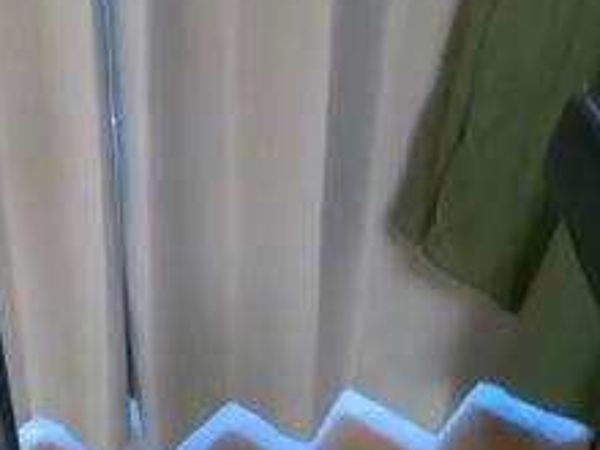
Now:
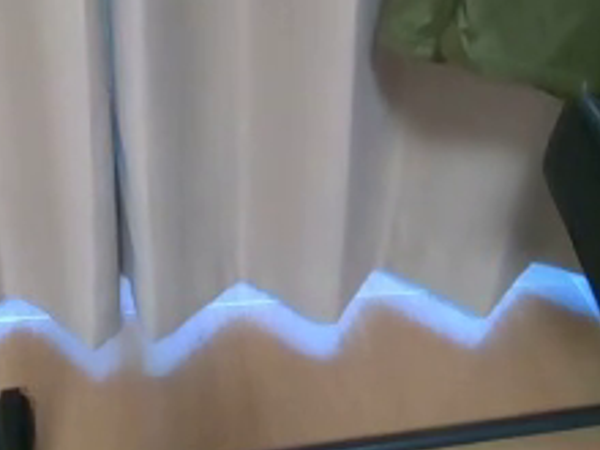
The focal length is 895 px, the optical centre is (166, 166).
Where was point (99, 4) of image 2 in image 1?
[118, 237]
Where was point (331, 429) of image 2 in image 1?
out of view
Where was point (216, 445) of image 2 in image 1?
out of view
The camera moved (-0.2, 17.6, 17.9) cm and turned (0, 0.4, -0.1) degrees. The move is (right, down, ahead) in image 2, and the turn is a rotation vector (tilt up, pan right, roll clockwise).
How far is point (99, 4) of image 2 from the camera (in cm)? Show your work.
In image 1: (118, 237)
Lens distortion: small
With the camera's turn undone = (118, 237) rotated by (0, -0.4, 0.1) degrees = (112, 237)
Parallax in y = 237 - 4 = 233 px
Pixels from centre = 237 - 166 = 71 px
Depth = (focal length × move down - pixels from centre × move ahead) / parallax = (895 × 17.6 - 71 × 17.9) / 233 = (15752 - 1270.9) / 233 = 14481.1 / 233 = 62.2 cm
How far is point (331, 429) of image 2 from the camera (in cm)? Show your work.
In image 1: out of view, so can't triangulate
Depth by eye ≈ 82.0 cm
